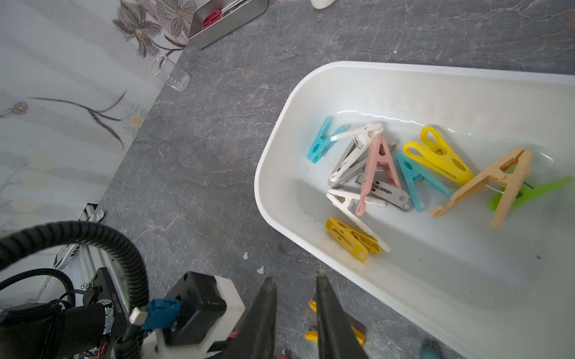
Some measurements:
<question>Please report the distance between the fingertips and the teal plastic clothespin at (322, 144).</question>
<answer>about 17.4 centimetres</answer>
